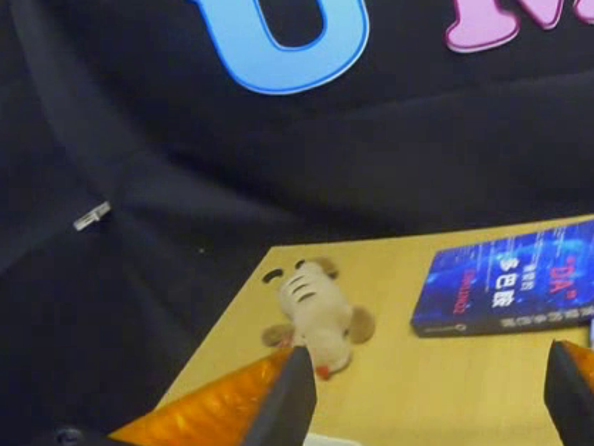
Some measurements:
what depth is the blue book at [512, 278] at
56.5 centimetres

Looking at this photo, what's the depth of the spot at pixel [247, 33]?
79.4 centimetres

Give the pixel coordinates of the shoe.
I can't see the shoe here.

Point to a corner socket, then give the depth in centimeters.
I don't see the corner socket anywhere in the frame.

